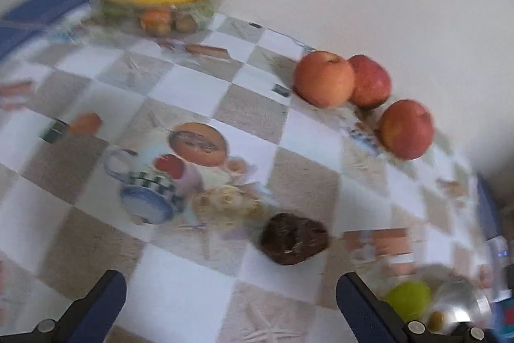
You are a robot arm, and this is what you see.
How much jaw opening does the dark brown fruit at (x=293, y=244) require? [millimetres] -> About 36 millimetres across.
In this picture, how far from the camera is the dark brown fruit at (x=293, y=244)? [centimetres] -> 15.9 centimetres, roughly.
